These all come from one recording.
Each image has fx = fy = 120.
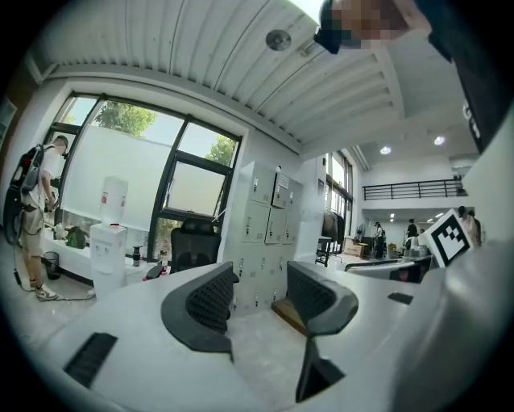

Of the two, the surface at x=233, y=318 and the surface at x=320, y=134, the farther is the surface at x=320, y=134.
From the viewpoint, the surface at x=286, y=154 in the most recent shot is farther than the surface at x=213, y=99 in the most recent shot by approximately 2.8 feet.
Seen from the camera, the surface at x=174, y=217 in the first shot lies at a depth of 4.7 feet.
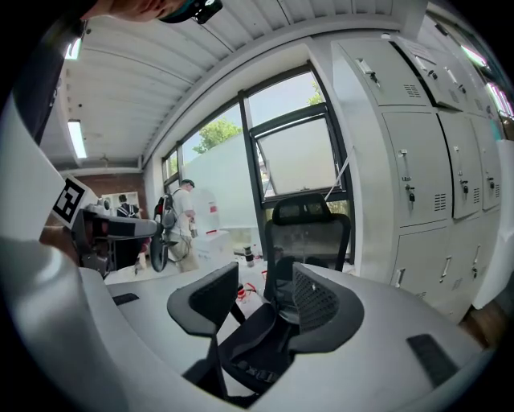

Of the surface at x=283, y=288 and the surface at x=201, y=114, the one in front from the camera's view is the surface at x=283, y=288.
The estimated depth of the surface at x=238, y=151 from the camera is 4.6 feet.
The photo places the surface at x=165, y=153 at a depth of 7.8 feet.
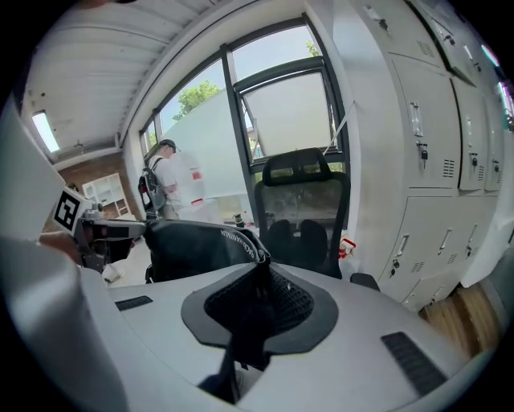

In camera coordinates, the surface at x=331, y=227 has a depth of 1.7 feet.
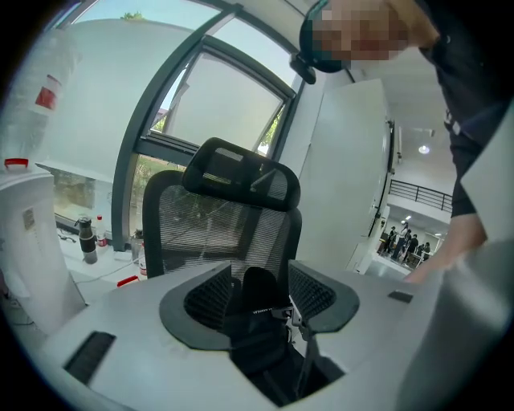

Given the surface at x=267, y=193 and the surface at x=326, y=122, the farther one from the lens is the surface at x=326, y=122.
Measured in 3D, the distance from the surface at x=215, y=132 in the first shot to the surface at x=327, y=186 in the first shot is 11.6 feet.
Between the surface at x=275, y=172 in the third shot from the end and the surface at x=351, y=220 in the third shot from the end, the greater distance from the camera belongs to the surface at x=275, y=172 in the third shot from the end.
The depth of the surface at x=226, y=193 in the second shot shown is 5.2 feet.
